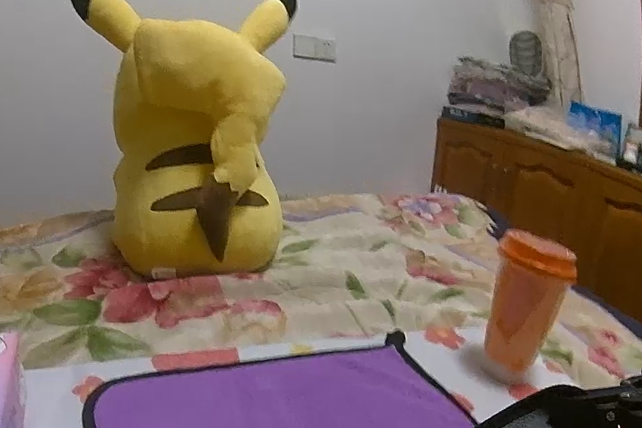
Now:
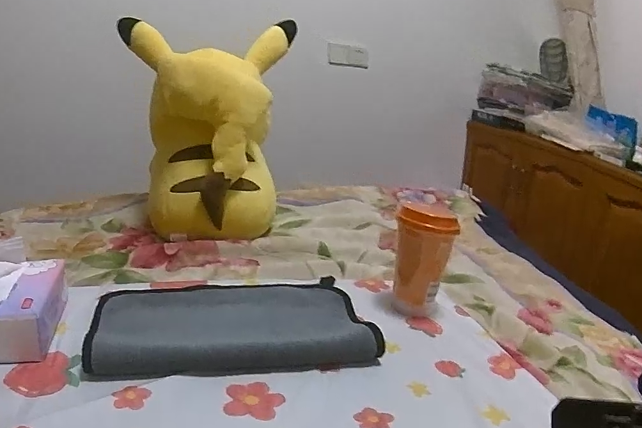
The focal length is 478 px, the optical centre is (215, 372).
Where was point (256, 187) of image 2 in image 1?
[263, 201]
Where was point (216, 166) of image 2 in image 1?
[218, 174]
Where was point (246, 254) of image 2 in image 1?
[259, 293]
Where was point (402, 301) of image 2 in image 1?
[498, 364]
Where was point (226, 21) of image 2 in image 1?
[181, 10]
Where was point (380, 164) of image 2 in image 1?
[348, 167]
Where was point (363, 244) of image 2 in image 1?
[394, 272]
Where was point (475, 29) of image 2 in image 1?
[446, 21]
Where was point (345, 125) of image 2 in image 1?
[311, 125]
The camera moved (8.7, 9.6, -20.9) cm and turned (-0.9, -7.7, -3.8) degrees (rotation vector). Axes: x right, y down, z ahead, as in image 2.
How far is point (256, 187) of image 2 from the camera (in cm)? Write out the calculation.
In image 1: (263, 201)
Lens distortion: too large to triangulate
Depth ≈ 78.6 cm
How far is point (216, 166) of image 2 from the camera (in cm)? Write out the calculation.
In image 1: (218, 174)
Lens distortion: too large to triangulate
Depth ≈ 72.0 cm
